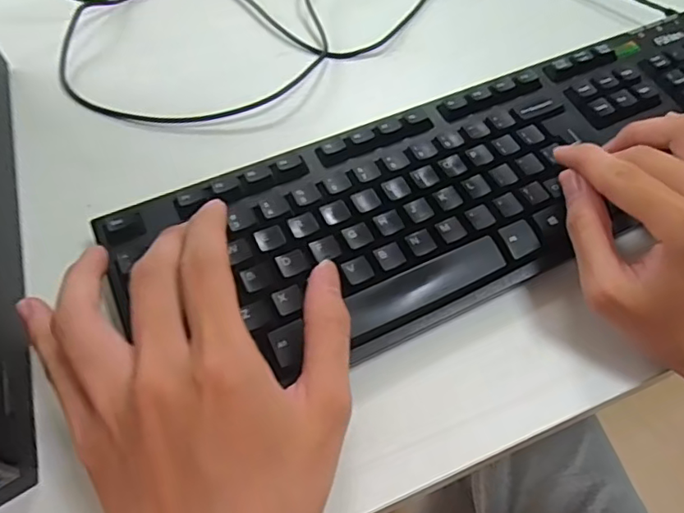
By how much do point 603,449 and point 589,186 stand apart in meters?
0.369

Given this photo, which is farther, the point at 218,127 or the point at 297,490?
the point at 218,127

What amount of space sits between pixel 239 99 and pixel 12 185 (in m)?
0.148

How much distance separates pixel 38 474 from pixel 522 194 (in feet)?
0.904

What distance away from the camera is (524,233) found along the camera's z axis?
0.294 m

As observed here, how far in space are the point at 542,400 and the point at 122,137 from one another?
1.016 ft

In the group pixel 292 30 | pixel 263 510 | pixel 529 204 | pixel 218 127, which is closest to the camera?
pixel 263 510

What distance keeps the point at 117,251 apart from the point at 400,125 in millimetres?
174

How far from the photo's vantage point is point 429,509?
29.44 inches

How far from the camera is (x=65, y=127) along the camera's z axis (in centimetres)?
38.8

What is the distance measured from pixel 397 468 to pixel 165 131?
265 mm

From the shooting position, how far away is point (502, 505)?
540mm

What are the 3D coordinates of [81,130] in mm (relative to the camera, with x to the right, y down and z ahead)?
(-168, -83, 387)

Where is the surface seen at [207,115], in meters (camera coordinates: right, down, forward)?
(-0.092, -0.099, 0.398)

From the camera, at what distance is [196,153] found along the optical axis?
37.7 centimetres

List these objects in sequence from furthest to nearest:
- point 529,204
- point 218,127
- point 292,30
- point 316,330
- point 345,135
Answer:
1. point 292,30
2. point 218,127
3. point 345,135
4. point 529,204
5. point 316,330

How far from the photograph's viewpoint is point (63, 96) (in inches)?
15.89

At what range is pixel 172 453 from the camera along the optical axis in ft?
0.681

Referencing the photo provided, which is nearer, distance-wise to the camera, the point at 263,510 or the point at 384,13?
the point at 263,510

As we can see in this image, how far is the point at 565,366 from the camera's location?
277 millimetres

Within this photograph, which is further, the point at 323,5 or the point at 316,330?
the point at 323,5

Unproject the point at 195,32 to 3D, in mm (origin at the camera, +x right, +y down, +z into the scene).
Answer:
(-110, -173, 442)

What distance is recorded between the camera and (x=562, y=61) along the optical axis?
0.361 metres
